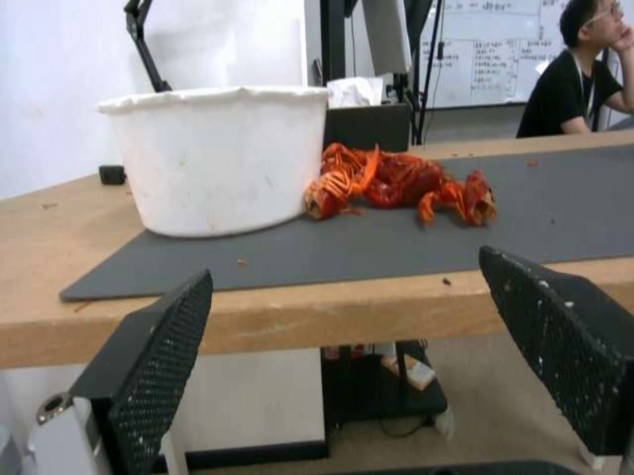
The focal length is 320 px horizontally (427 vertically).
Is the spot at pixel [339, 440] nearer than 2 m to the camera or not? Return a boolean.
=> True
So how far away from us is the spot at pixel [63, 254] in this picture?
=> Around 0.274 m.
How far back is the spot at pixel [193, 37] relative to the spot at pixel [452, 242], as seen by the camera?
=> Around 0.507 m.
